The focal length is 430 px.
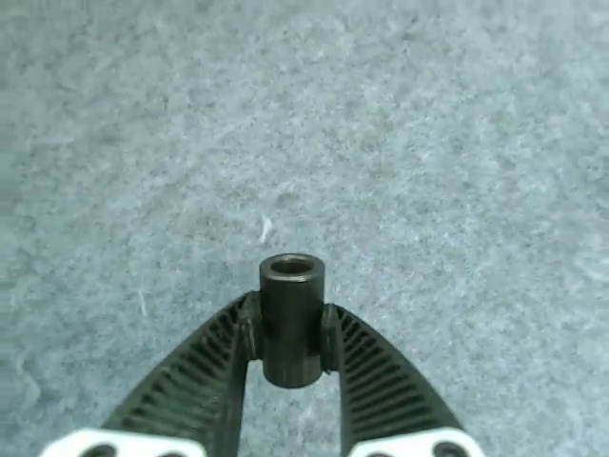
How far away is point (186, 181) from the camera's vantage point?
188mm

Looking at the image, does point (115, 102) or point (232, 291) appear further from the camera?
point (115, 102)

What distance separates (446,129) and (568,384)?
0.367ft

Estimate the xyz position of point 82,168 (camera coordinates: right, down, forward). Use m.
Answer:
(-0.104, -0.027, 0.191)

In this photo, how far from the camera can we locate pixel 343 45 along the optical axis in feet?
0.649

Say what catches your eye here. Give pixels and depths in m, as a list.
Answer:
- sleeve [292, 286]: 0.114 m

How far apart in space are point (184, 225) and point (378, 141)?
0.091m

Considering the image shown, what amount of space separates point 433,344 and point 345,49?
0.442 ft

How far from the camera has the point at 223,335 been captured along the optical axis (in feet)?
0.348

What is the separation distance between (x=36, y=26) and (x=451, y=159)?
20.8cm

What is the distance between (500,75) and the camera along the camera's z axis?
19.1 cm

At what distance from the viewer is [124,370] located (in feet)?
0.563

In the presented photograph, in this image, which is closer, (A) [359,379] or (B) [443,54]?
(A) [359,379]

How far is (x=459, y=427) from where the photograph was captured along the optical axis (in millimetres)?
79

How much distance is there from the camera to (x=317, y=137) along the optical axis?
189 millimetres

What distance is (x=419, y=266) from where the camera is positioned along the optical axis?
0.175 m

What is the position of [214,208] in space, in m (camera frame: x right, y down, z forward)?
(-0.044, -0.009, 0.185)

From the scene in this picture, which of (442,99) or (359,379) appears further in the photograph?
(442,99)
